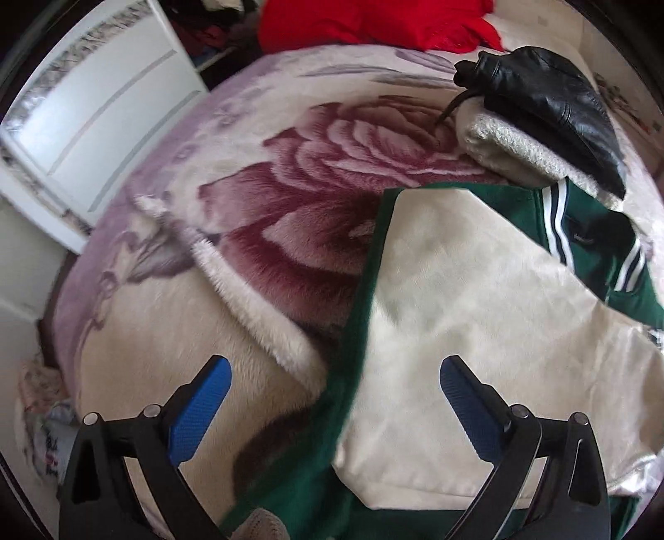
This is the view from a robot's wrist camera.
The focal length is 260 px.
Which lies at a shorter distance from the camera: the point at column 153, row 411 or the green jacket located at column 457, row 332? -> point at column 153, row 411
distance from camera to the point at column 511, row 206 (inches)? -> 9.4
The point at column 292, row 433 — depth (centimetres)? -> 19.4
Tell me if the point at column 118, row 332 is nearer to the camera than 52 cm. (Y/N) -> Y
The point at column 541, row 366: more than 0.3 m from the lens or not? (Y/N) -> N
